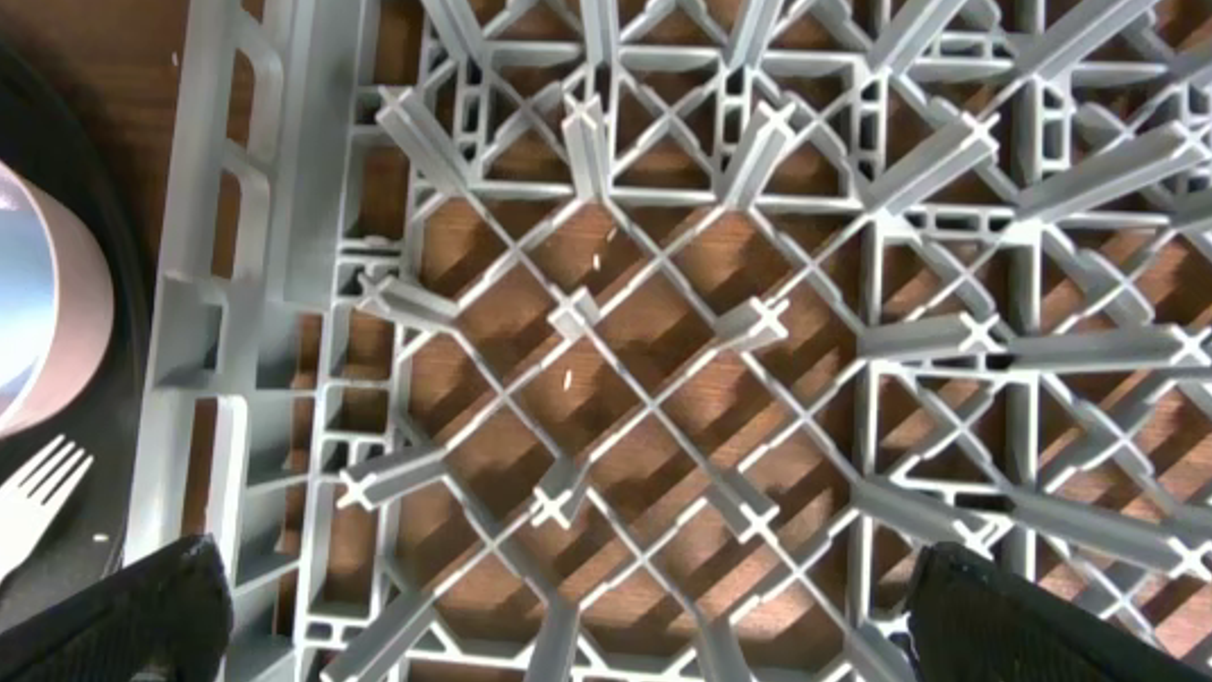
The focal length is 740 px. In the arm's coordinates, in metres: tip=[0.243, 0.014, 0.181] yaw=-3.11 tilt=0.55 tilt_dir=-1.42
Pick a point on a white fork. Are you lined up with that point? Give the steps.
White fork: at (23, 504)
Where the gripper would land: (605, 461)
Offset right in the picture ≈ -0.239 m
Offset up in the picture ≈ -0.022 m
Picture right, in the arm's axes = (cos(yaw), sin(yaw)) = (cos(-3.11), sin(-3.11)) = (-1.000, -0.032)
Picture up, in the arm's axes = (-sin(yaw), cos(yaw)) = (0.032, -1.000)
Move = offset right × picture right + offset up × picture up = -0.239 × (-1.000, -0.032) + (-0.022) × (0.032, -1.000) = (0.238, 0.030) m
New position = tip + move = (0.243, 0.014) + (0.238, 0.030) = (0.481, 0.044) m
Distance to move = √(0.238² + 0.030²) = 0.240 m
Lined up (within 0.02 m)? 0.240 ≥ 0.02, so no
